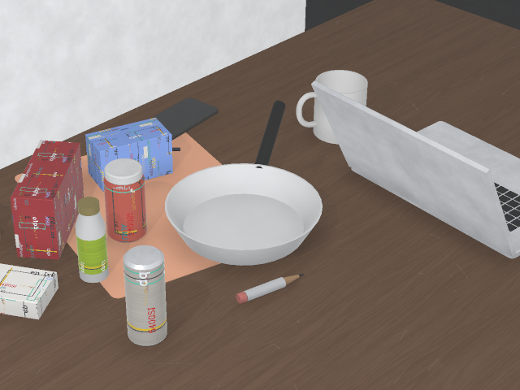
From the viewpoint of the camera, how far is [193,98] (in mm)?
2128

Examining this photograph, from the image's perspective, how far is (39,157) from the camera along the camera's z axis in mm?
1758

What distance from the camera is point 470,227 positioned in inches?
69.12

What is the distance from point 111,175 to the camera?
169.4 centimetres

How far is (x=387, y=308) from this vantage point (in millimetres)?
1632

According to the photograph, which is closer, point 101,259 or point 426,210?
point 101,259

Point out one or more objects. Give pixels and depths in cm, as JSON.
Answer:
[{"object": "phone", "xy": [185, 115], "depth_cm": 207.3}, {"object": "marker", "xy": [265, 288], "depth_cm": 164.5}]

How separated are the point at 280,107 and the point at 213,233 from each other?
0.31m

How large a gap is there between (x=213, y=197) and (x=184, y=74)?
0.81 metres

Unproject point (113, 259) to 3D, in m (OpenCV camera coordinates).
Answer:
(-0.217, 0.096, 1.719)

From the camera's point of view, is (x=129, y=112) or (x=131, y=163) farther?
(x=129, y=112)

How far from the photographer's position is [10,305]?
1597mm

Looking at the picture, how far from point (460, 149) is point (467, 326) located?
0.47m

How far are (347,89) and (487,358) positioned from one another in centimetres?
66.6

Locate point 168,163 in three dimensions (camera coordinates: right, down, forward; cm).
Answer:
(-15.0, -5.2, 191.1)

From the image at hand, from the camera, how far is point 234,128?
205.5 centimetres

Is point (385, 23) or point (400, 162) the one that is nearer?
point (400, 162)

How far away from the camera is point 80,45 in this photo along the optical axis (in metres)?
2.35
